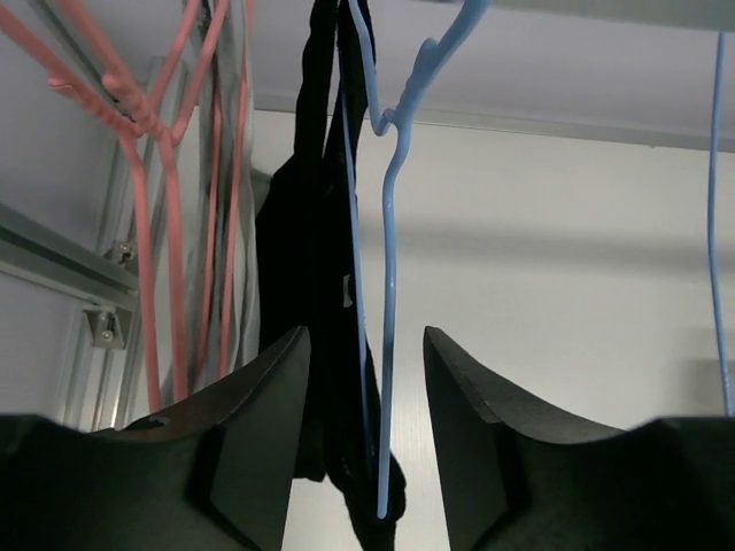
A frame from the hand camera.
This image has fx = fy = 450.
Operator: Let me know the depth of the spot at pixel <301, 534>.
Robot: Somewhere near 487 millimetres.
Operator: depth from camera for the spot at pixel <342, 156>
Robot: Depth: 281 millimetres.
Operator: How far is the spot at pixel <682, 509> from where the picture was taken?
Robot: Looks like 33 millimetres.
